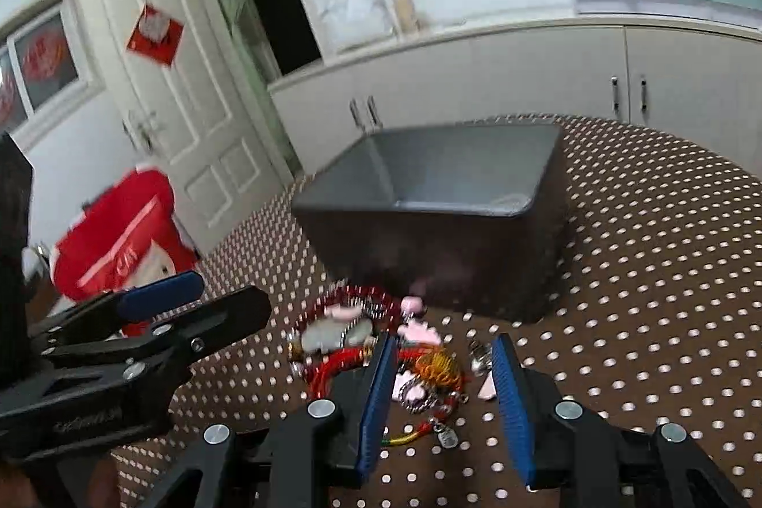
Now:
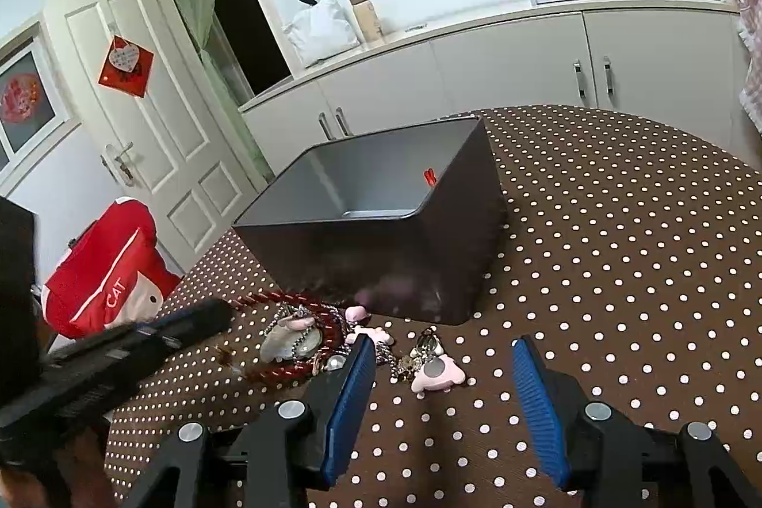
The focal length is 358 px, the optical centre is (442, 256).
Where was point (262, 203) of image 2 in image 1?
[316, 186]
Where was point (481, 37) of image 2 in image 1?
[521, 41]
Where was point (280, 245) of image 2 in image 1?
[338, 230]
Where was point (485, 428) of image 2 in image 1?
hidden
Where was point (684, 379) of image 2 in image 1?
[727, 392]
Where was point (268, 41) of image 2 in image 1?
[301, 23]
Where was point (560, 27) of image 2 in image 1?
[600, 39]
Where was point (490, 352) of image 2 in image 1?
[553, 356]
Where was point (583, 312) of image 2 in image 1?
[636, 325]
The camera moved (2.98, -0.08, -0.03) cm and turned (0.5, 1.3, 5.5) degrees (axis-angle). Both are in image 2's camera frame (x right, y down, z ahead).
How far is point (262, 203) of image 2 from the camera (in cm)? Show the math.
In image 1: (316, 186)
Lens distortion: too large to triangulate
Estimated depth ~ 21.3 cm
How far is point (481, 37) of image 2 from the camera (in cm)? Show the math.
In image 1: (521, 41)
Lens distortion: too large to triangulate
Estimated depth ~ 71.5 cm
